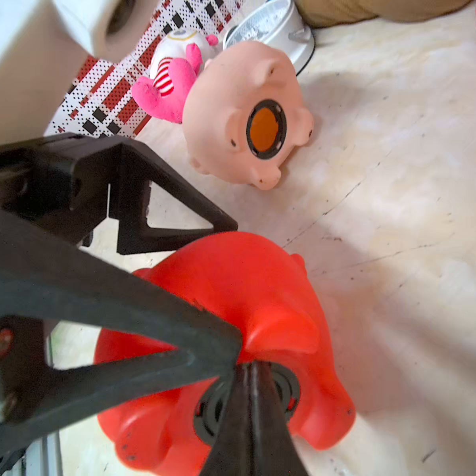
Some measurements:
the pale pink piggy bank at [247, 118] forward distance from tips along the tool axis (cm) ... 15.9
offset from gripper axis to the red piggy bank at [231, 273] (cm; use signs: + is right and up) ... (-0.8, 2.5)
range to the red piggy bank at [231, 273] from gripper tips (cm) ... 3.9
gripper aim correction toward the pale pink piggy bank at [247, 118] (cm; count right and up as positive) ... (-0.2, 7.1)
